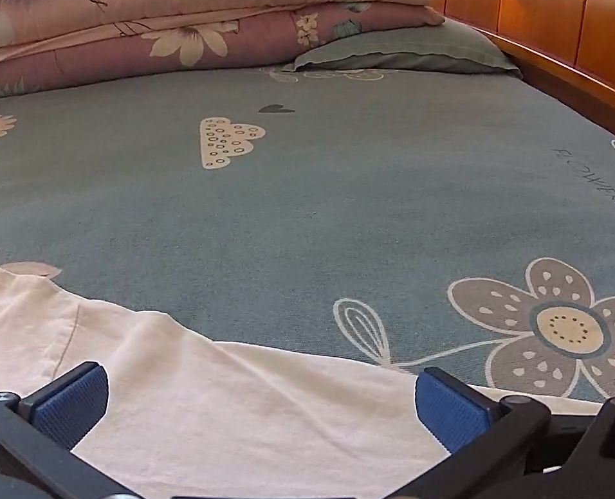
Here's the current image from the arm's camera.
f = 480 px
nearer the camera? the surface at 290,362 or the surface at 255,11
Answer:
surface at 290,362
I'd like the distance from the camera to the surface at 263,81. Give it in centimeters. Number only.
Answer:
67.0
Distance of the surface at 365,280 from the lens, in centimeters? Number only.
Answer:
30.6
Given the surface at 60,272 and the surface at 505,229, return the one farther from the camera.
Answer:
surface at 505,229
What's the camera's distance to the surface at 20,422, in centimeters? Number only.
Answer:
7.1
